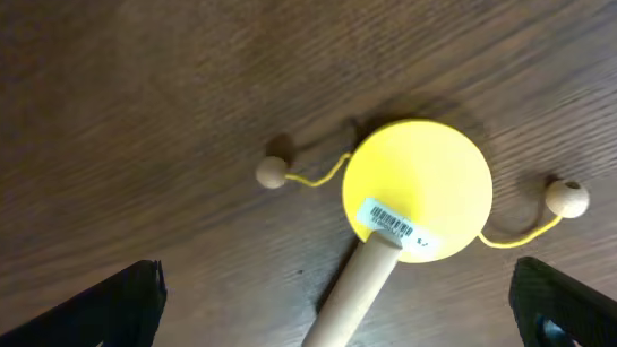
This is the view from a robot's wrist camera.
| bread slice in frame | no |
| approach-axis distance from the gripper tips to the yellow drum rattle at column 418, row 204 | 3.1 centimetres |
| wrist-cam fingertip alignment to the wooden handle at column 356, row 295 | 0.7 centimetres to the right; 3.3 centimetres down |
